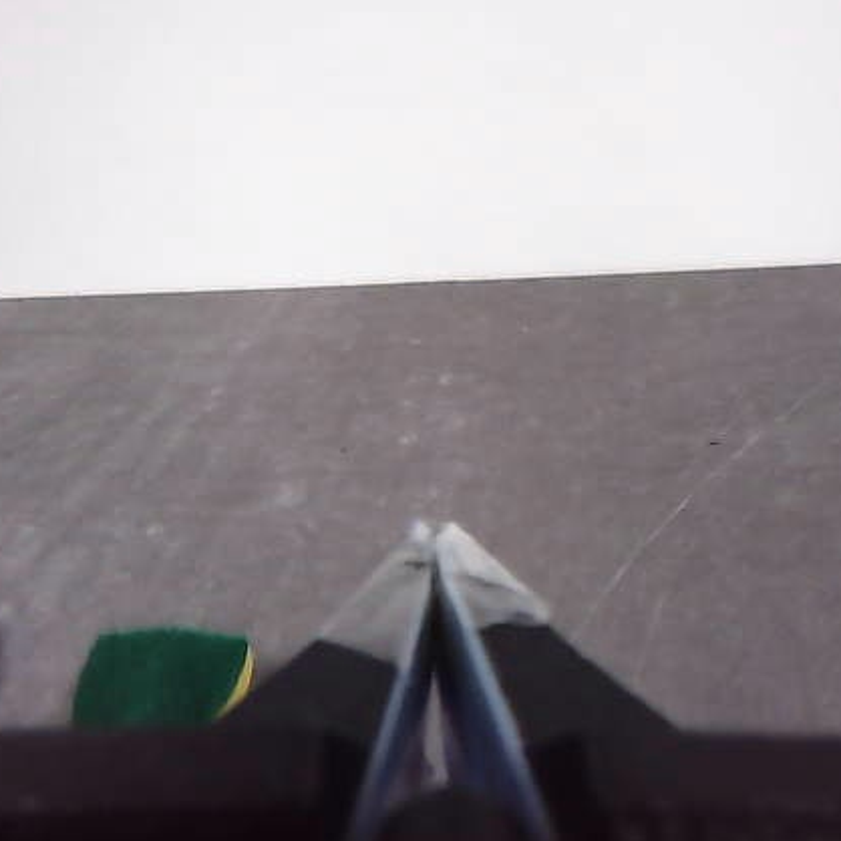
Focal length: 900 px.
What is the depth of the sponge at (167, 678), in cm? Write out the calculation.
True size: about 6.8 cm
Edges: (79, 678), (250, 678)
Apparent size = 250 - 79 = 171 px
Distance = focal length * true size / apparent size = 900 * 6.8 / 171 = 35.8 cm
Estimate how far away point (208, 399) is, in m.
0.64
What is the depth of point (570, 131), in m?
0.74
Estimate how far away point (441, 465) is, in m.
0.54
